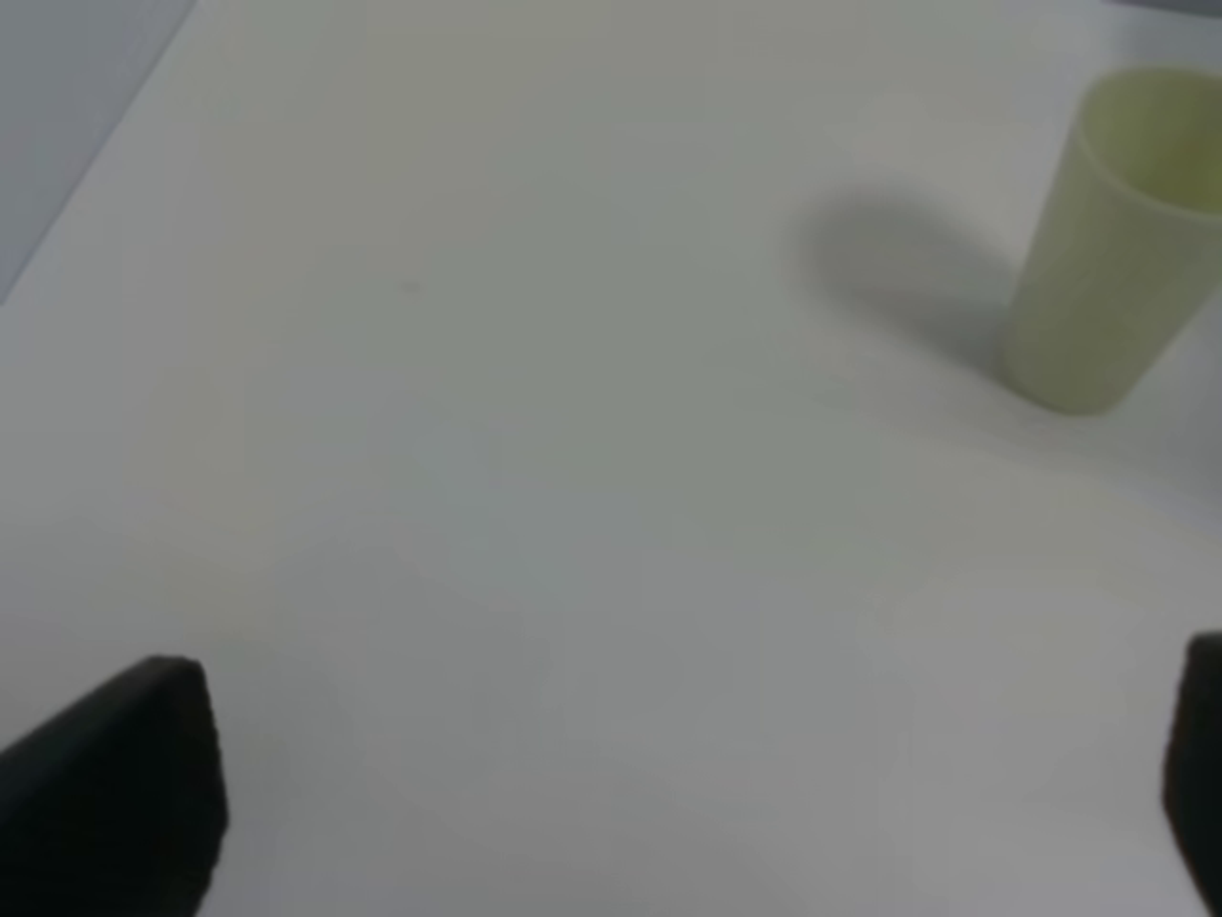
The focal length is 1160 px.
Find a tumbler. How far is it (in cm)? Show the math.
Position in the image: (1117, 237)
Opposite edges: (1072, 414), (1193, 72)
Size in the image = sqrt((1193 - 1072)^2 + (414 - 72)^2) = 363 px
Physical size: about 12.9 cm
Distance = focal length * physical size / size in the image = 1160 * 12.9 / 363 = 41.2 cm
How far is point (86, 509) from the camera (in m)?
0.411
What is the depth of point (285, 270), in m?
0.497
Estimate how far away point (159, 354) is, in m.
0.461
